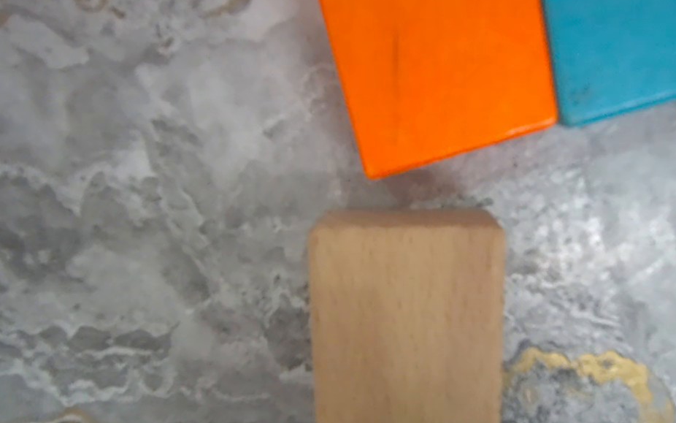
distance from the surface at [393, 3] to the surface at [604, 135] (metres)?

0.04 metres

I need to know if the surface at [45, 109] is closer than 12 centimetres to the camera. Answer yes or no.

yes

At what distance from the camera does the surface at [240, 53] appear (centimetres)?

8 centimetres

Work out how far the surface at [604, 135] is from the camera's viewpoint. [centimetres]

8 centimetres

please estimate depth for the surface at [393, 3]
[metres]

0.06 metres

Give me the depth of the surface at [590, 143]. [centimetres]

8 centimetres

